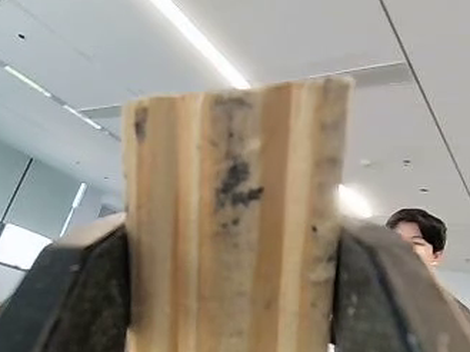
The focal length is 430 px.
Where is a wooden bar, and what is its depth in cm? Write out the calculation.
Position in the image: (230, 170)
Opposite edges: (132, 285), (332, 285)
Size in the image = 332 - 132 = 200 px
Physical size ≈ 4.0 cm
Distance from the camera = focal length · physical size / size in the image = 430 · 4.0 / 200 = 8.6 cm
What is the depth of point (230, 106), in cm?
7.8
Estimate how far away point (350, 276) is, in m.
0.078
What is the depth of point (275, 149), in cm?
7.8
